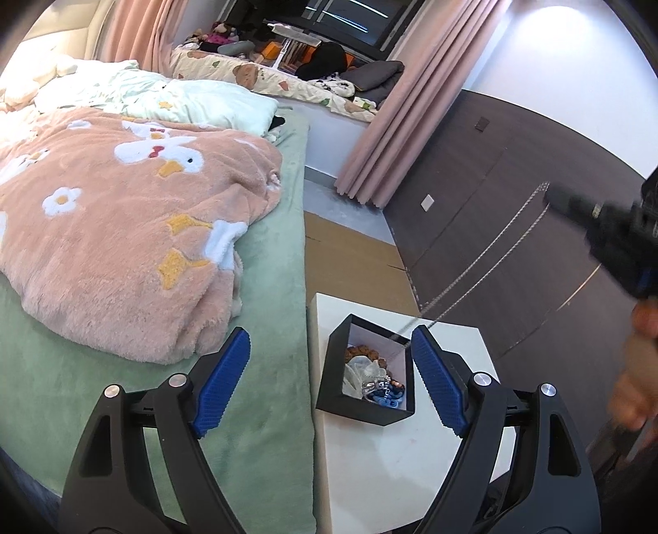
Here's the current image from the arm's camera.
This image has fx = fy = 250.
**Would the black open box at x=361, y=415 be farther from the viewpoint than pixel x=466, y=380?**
Yes

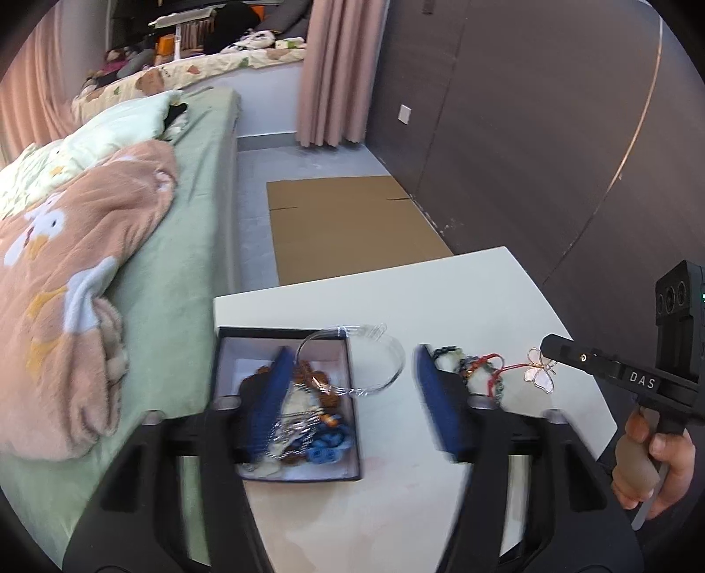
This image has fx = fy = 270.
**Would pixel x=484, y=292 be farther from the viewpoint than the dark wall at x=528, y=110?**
No

